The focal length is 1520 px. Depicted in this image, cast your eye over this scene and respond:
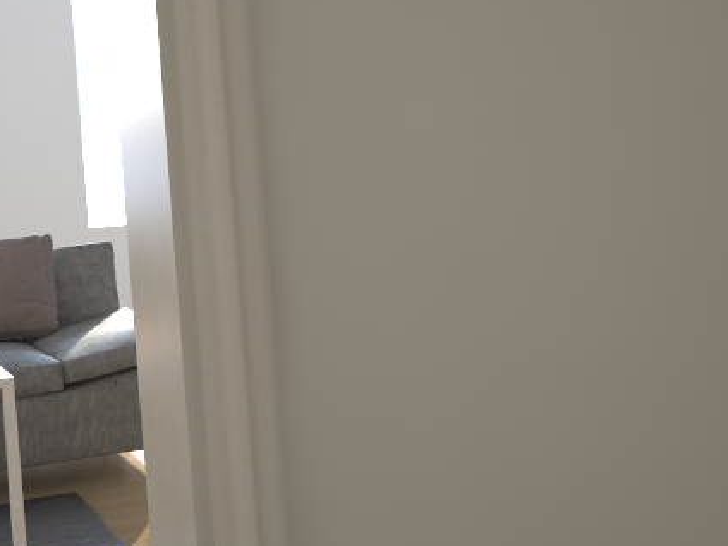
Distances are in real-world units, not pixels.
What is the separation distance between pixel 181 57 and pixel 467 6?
215mm

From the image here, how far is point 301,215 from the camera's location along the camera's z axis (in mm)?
1053

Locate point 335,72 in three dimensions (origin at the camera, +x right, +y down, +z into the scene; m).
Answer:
(-0.02, -0.14, 1.06)

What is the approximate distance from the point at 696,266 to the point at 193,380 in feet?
1.32

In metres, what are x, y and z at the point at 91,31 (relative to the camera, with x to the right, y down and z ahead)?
(-1.50, -1.33, 8.33)

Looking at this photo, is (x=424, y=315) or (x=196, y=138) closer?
(x=196, y=138)

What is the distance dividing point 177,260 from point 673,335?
1.29ft

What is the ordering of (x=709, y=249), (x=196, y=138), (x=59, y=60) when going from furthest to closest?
(x=59, y=60)
(x=709, y=249)
(x=196, y=138)

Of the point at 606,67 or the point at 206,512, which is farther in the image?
the point at 606,67

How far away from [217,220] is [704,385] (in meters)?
0.41

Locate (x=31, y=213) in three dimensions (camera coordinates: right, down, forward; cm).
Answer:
(-174, -31, 803)

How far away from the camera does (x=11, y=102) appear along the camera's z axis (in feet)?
26.1

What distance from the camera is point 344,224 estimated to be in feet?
3.49

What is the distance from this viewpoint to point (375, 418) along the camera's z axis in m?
1.08

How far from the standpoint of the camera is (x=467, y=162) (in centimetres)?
110

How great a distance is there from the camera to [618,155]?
3.75ft

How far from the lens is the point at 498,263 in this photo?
3.64 feet

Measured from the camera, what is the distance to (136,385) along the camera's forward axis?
5.12m

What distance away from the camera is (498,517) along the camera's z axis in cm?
112

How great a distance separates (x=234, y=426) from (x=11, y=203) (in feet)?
23.6

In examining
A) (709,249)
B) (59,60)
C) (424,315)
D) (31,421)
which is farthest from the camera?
(59,60)

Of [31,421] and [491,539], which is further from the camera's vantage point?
[31,421]

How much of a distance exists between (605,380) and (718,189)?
17cm
